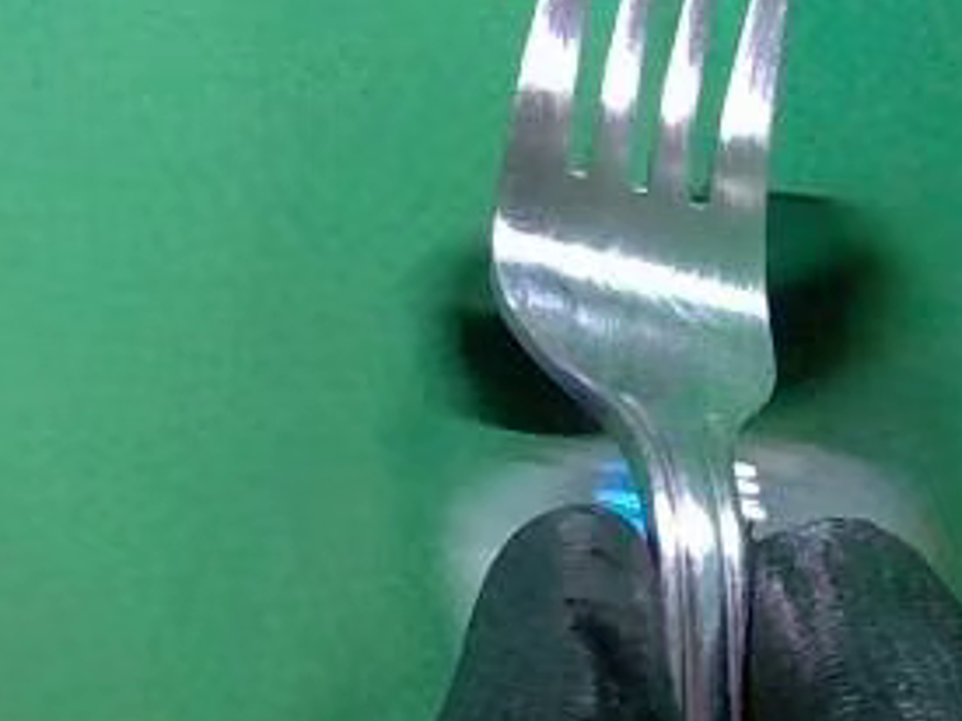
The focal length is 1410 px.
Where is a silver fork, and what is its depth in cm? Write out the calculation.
Position in the image: (634, 285)
Edge pixels: (527, 344), (771, 356)
Size in the image = sqrt((771 - 527)**2 + (356 - 344)**2) = 244 px
Actual size ~ 2.0 cm
Distance from the camera = focal length * actual size / size in the image = 1410 * 2.0 / 244 = 11.6 cm
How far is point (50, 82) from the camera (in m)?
0.31
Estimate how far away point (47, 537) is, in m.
0.33
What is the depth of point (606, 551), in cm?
8.7
